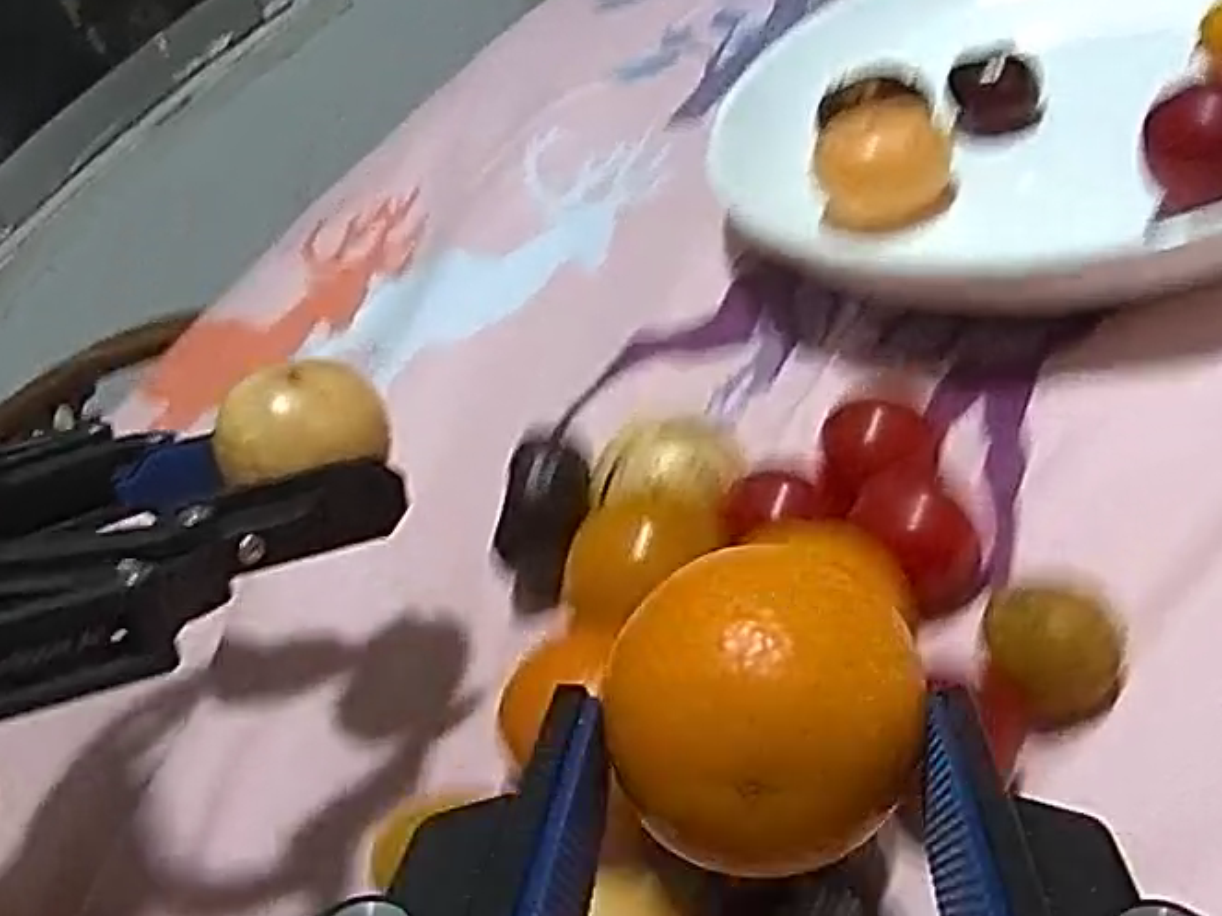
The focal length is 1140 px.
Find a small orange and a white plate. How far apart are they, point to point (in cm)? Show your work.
Small orange: pixel (763, 686), depth ~ 10.5 cm
White plate: pixel (1112, 21), depth ~ 41.3 cm
Offset across the image ~ 23.1 cm
Depth offset = 41.3 - 10.5 = 30.8 cm
Distance = sqrt(offset across the image**2 + depth offset**2) = sqrt(23.1**2 + 30.8**2) = 38.5 cm
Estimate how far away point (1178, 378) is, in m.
0.270
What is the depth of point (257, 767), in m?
0.284
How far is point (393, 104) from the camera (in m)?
1.550
